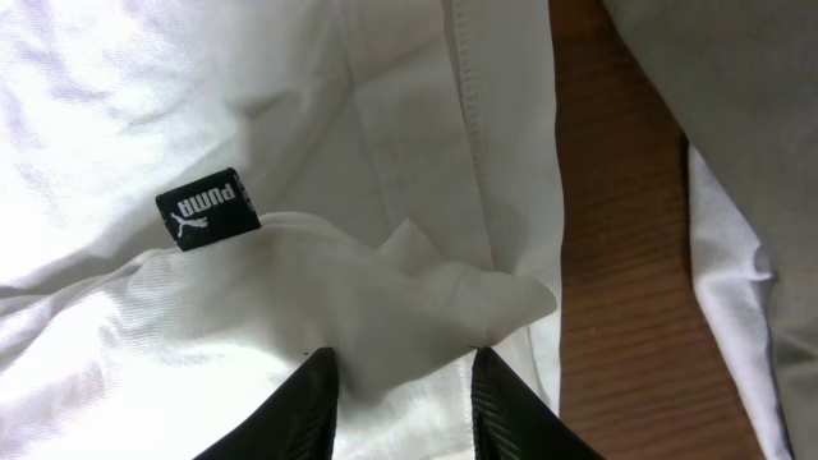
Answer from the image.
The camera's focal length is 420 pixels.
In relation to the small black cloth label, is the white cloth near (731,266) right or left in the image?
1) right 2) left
1)
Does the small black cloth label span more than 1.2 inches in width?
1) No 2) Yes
1)
